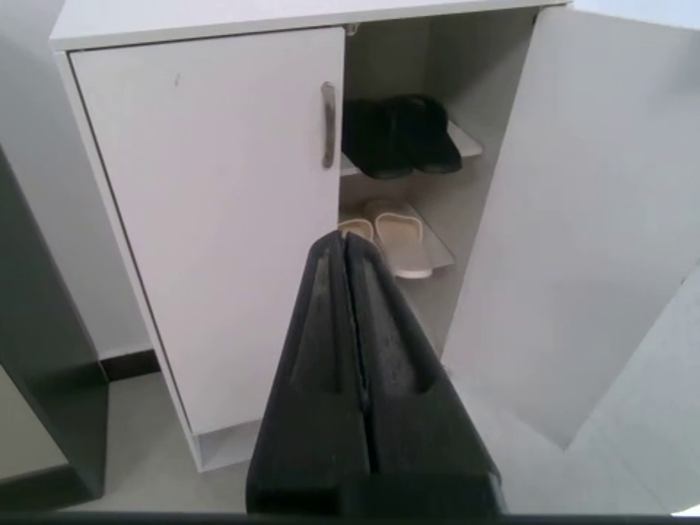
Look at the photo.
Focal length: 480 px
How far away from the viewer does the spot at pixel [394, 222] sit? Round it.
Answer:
80 cm
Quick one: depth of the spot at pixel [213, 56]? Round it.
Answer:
40 cm
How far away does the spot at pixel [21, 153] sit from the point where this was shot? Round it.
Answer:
63 cm
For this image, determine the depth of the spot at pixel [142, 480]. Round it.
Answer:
80 cm
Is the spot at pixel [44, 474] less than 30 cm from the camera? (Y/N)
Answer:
N
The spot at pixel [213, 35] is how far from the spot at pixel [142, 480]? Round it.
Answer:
75 cm
